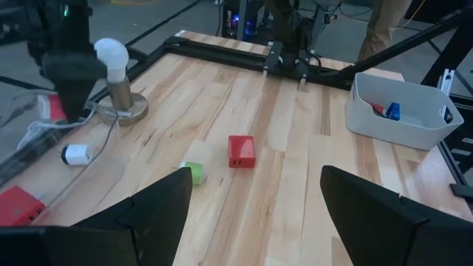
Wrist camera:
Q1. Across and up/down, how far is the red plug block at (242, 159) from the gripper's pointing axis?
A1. Left by 0.004m, then down by 0.128m.

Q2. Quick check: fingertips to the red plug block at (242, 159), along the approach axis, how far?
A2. 0.286m.

